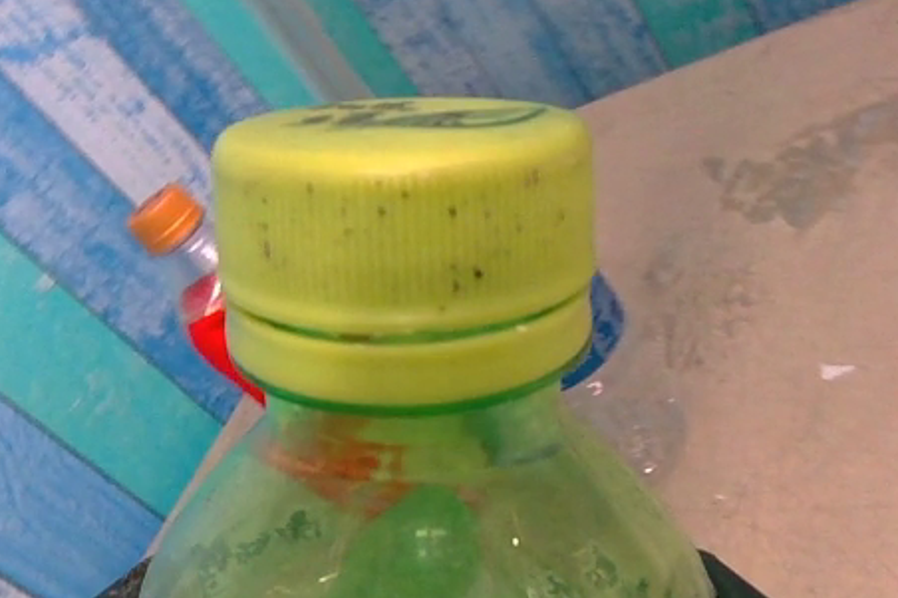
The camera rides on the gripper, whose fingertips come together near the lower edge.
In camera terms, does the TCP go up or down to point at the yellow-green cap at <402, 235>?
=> up
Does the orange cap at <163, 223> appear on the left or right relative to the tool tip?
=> left
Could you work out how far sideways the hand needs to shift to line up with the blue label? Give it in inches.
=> 3 inches to the right
